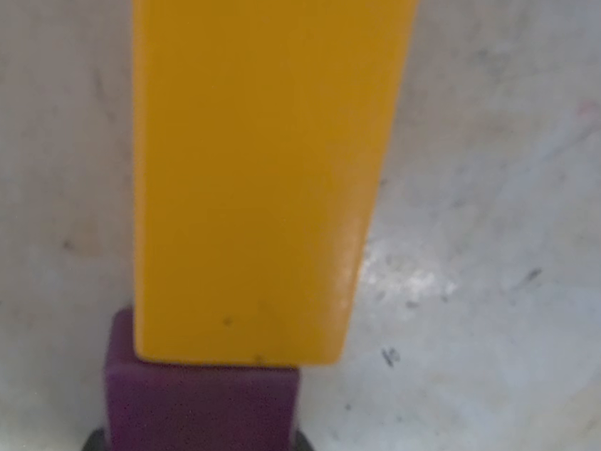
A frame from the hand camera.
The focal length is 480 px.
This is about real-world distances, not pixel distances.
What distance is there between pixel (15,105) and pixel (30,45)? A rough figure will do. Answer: 8 mm
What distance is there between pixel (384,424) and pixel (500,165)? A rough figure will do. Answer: 49 mm
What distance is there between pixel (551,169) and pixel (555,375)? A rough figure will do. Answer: 38 mm
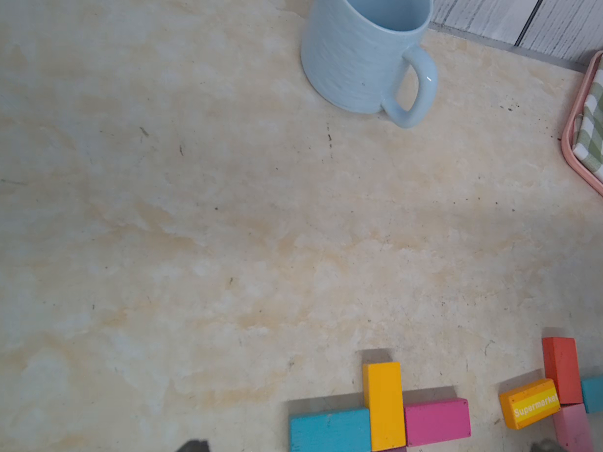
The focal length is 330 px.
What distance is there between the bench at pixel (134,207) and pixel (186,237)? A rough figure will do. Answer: 41 mm
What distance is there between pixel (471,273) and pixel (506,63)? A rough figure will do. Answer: 275 mm
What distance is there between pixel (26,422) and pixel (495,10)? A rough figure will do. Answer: 564 mm
